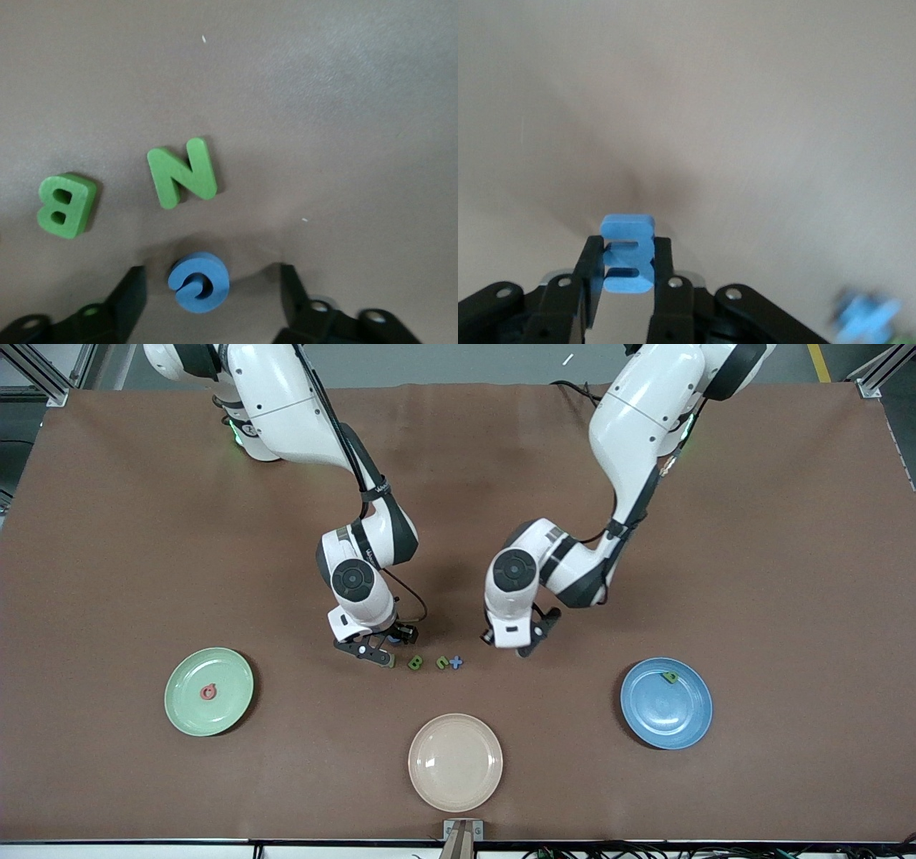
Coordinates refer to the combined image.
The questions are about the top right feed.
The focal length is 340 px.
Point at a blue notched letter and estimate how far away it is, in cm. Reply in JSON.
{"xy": [627, 253], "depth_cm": 14.9}
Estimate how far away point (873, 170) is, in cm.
17.1
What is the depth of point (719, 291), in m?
0.11
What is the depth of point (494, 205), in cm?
18.0
